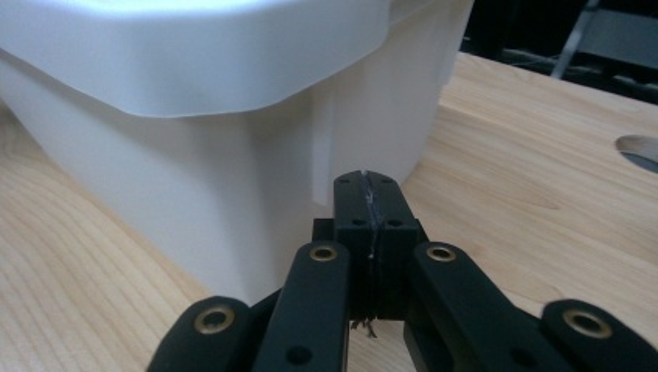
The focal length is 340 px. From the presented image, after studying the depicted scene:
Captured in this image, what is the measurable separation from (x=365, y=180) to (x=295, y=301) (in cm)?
5.0

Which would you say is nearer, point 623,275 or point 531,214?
point 623,275

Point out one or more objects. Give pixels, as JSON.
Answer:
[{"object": "box wall", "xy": [193, 202]}]

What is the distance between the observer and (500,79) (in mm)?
328

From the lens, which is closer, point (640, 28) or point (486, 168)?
point (486, 168)

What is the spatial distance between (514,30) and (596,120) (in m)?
1.321

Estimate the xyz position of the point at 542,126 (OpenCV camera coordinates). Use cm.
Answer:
(17.1, -4.8, 26.9)

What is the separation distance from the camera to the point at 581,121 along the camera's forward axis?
0.900 feet

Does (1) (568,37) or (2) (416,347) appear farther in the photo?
(1) (568,37)

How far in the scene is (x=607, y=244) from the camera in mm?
184

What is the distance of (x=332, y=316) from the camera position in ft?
0.182

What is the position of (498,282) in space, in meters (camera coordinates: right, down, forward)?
(0.084, 0.048, 0.166)

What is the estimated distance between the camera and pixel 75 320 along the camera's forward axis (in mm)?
150

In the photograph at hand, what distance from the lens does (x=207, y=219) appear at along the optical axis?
9.0 cm

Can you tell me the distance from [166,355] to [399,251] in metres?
0.050

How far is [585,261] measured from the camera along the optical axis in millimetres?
176

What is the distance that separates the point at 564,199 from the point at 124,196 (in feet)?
0.812

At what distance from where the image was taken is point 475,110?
28.4 centimetres
